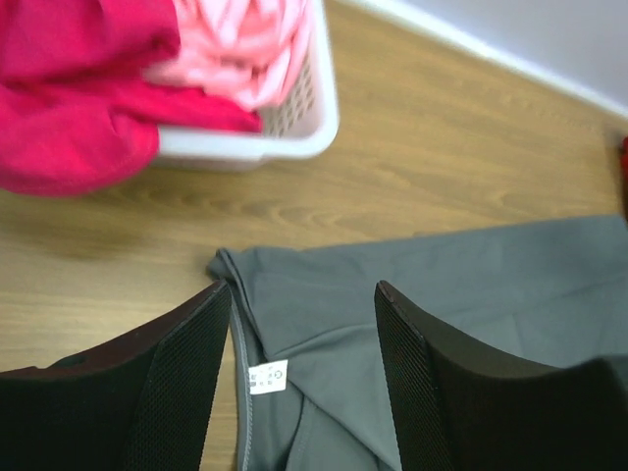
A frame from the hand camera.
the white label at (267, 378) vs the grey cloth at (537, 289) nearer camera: The white label.
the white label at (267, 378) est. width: 1.2 inches.
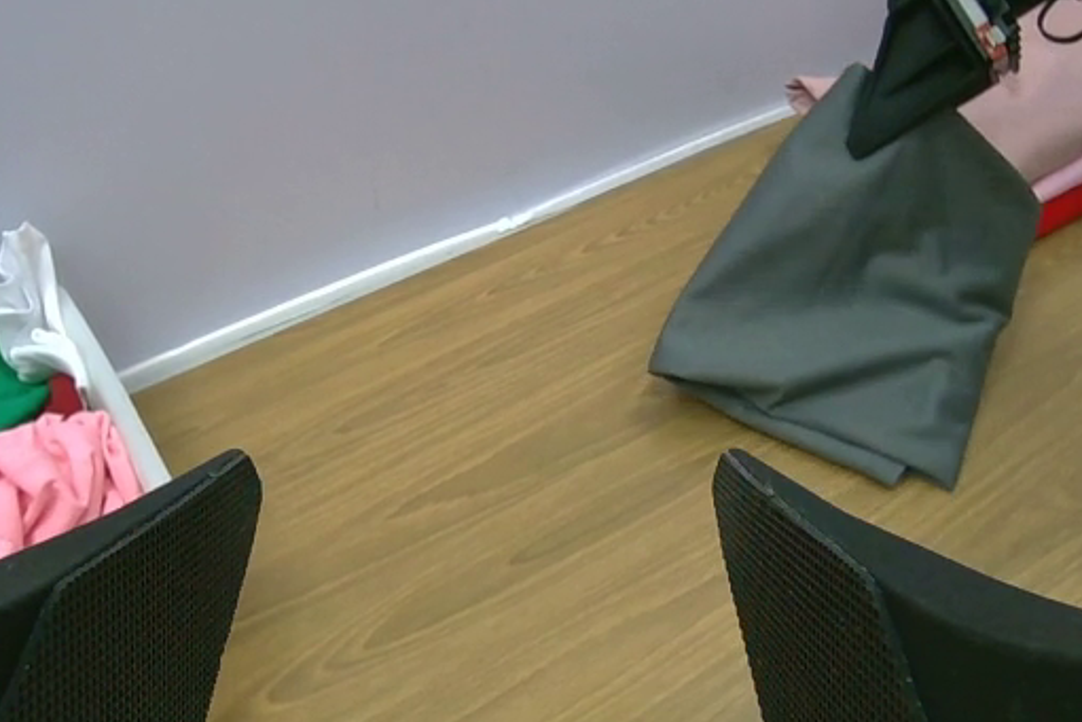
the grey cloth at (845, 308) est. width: 7.1 inches.
